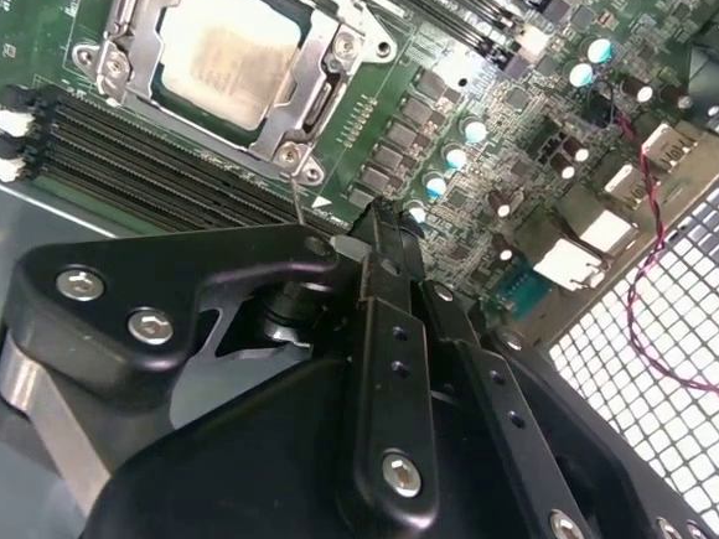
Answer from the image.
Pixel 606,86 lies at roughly 18.4 cm from the camera.
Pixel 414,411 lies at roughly 7.4 cm from the camera.
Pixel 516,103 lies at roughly 18.7 cm from the camera.
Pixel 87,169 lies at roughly 19.7 cm from the camera.
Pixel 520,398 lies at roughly 9.0 cm from the camera.
